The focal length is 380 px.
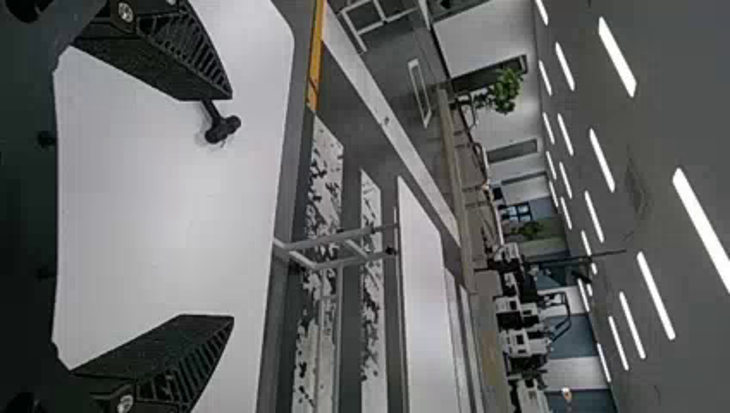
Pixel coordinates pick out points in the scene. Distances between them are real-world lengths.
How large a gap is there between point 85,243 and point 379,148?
3355mm

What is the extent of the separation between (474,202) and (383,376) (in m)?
5.455

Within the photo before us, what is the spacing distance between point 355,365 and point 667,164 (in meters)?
4.050

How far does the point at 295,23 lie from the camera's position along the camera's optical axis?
102.40 inches

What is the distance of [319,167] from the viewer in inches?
95.68

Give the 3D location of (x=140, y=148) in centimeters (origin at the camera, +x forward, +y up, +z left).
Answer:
(44.6, 6.7, 27.7)

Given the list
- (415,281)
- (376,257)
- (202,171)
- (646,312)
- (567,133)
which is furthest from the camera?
(567,133)

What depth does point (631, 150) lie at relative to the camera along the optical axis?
16.449 ft

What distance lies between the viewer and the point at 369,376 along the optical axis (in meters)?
2.424

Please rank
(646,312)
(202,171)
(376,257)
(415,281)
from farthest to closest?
(646,312), (376,257), (415,281), (202,171)

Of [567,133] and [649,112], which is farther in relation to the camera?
[567,133]

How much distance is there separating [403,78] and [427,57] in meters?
2.852

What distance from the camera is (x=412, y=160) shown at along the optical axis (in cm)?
472.3

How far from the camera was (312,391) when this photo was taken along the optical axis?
1851 mm

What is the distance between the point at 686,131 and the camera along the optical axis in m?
3.530

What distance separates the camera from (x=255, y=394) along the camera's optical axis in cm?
52.2

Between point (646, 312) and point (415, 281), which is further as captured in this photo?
point (646, 312)

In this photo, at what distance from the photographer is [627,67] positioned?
14.752ft

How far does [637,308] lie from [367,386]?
5.978 metres

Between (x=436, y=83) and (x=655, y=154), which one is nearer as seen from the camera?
(x=655, y=154)

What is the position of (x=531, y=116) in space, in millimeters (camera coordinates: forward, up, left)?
(9894, 2359, -4254)

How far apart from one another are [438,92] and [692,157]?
17.340 feet

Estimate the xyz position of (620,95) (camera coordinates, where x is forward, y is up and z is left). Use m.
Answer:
(4.966, 1.467, -3.345)
